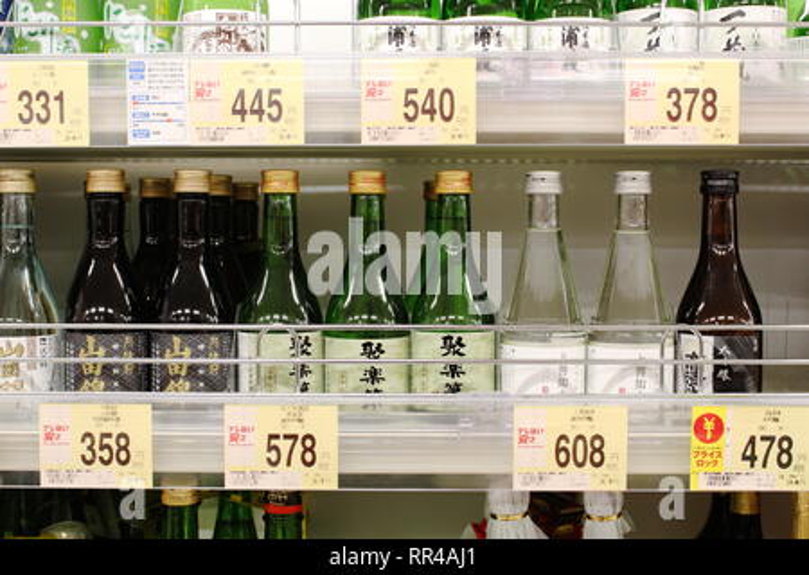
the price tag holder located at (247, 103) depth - 82cm.
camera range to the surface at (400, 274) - 109cm.
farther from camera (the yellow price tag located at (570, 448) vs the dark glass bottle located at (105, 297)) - The dark glass bottle.
